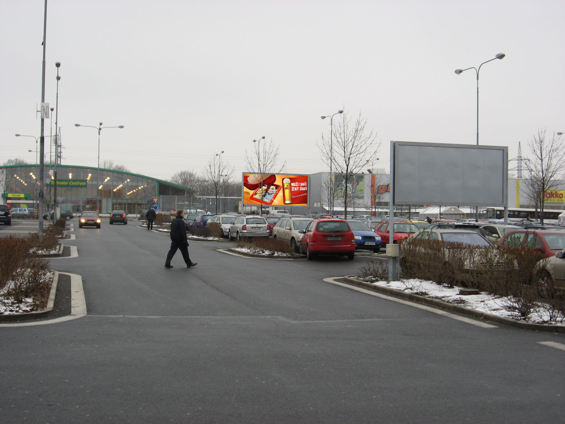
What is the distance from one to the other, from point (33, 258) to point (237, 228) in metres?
19.0

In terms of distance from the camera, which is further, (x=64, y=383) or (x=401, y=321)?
(x=401, y=321)

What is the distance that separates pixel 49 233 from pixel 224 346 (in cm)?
1932

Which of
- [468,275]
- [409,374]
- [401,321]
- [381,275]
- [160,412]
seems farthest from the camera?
[381,275]

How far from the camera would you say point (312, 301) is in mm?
10516

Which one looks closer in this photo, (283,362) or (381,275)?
(283,362)

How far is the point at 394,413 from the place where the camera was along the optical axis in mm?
4449

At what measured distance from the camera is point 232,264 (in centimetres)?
1759

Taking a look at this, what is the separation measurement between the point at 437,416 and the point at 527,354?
2.70 meters

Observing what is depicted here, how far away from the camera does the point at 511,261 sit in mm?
10180

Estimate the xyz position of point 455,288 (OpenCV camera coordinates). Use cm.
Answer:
(375, 165, 1151)

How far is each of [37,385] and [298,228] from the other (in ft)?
61.5

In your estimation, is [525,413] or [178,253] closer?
[525,413]

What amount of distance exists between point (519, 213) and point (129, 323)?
67413 millimetres

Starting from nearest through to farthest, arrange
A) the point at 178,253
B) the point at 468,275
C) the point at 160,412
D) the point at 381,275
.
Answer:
the point at 160,412, the point at 468,275, the point at 381,275, the point at 178,253

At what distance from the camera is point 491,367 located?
5.86 meters

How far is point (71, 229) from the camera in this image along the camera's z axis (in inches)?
1692

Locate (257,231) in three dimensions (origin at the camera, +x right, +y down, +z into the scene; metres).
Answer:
(-1.39, 1.06, 29.17)

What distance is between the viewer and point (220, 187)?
6831cm

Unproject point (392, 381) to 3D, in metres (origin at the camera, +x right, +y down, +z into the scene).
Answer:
(1.11, 1.70, 5.32)

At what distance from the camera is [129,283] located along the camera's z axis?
1257 centimetres

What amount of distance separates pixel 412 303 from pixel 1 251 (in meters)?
8.14

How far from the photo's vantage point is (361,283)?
1305cm
